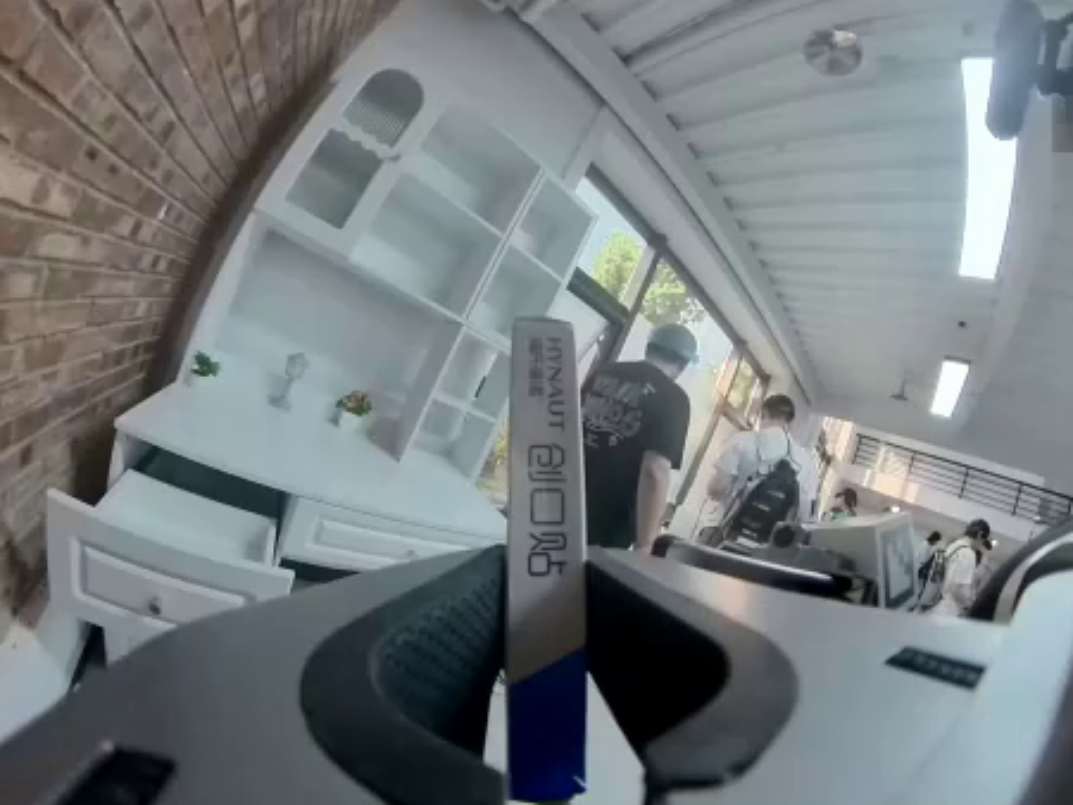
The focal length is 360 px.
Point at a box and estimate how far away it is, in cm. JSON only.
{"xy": [541, 484], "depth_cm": 10.1}
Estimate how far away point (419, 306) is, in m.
1.253
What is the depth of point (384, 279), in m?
0.991
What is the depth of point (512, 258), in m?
1.303
